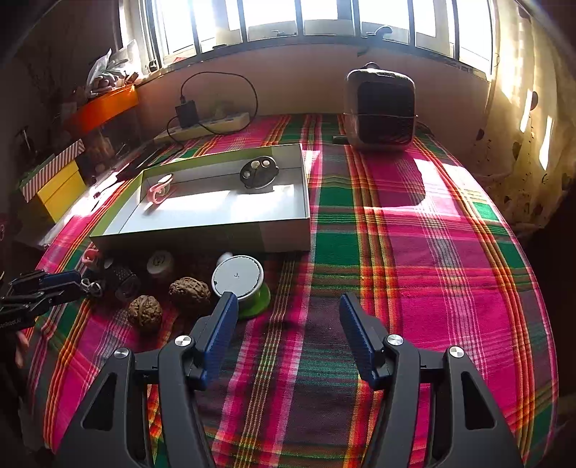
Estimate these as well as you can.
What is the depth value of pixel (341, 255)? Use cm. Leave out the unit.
17.8

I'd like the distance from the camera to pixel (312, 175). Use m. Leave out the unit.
0.272

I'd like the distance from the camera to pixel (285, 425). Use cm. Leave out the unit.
9.5

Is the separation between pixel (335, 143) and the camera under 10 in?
Nope

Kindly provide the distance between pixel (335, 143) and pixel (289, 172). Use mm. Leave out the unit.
132

